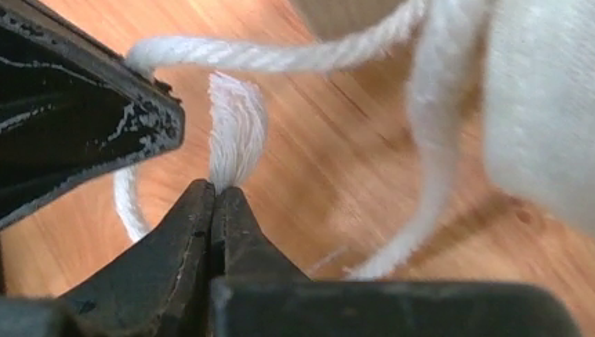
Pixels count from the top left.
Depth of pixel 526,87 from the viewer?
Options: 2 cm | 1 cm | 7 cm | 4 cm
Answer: 7 cm
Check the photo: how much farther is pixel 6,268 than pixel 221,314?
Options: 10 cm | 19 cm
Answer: 19 cm
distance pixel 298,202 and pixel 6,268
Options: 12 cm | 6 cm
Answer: 12 cm
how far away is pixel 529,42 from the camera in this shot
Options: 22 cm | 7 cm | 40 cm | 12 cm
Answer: 7 cm
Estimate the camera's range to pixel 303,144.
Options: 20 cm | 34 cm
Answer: 20 cm
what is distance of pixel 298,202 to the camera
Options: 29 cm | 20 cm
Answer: 20 cm
